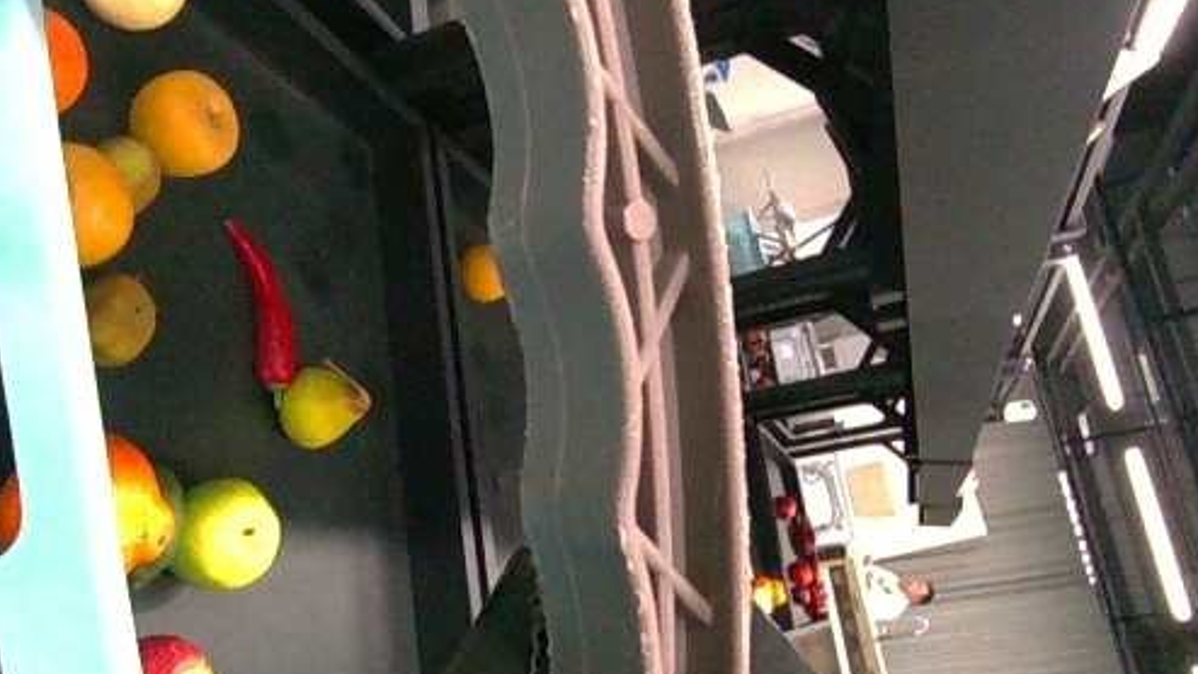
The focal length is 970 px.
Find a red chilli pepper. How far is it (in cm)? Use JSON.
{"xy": [272, 323], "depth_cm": 83.7}
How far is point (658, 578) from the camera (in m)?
0.071
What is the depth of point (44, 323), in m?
0.237
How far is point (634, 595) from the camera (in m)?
0.068
